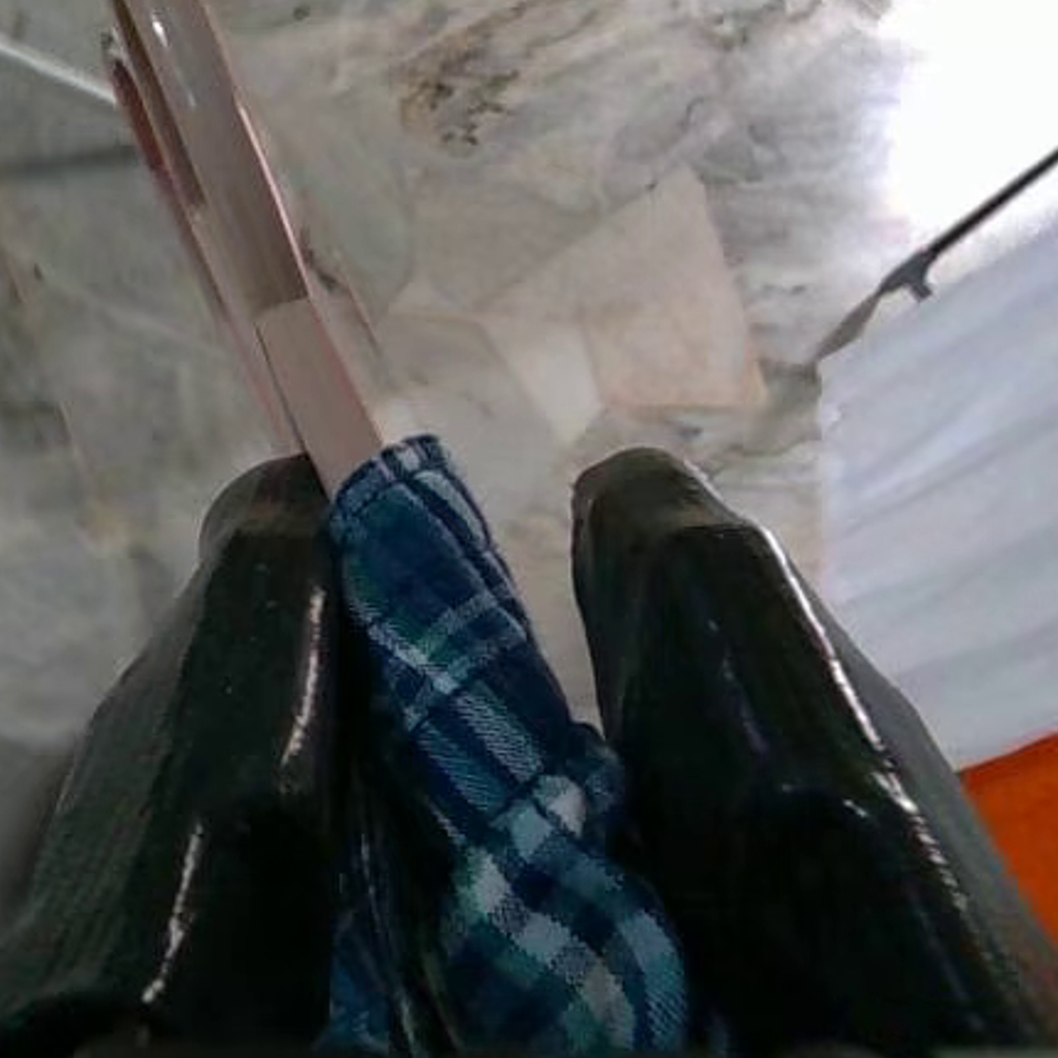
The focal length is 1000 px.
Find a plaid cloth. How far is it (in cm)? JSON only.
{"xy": [554, 958], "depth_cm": 6.3}
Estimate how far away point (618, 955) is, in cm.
6.2
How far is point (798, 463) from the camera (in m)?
1.076
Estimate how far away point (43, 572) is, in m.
0.845
